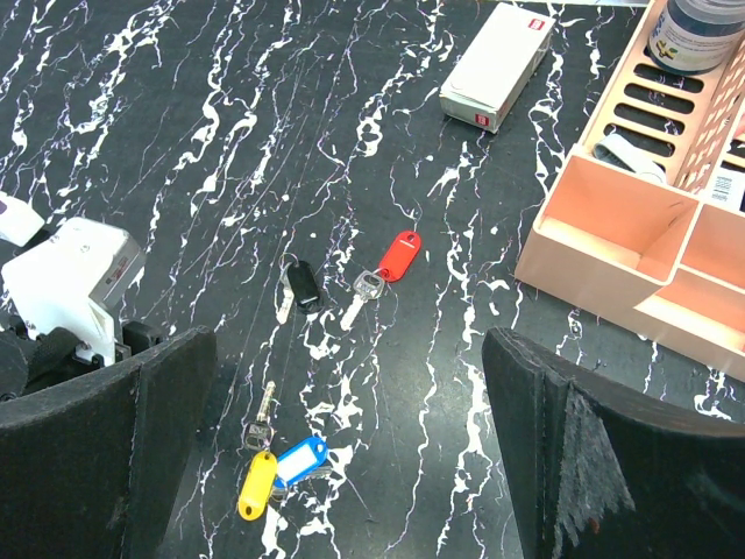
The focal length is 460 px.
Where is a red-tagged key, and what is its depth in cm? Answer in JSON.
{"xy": [399, 256], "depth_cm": 38.2}
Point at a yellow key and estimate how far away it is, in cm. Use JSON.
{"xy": [262, 472], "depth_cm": 33.9}
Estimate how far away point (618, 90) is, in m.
0.400
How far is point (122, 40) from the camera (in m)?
0.522
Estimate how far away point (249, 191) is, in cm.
42.9
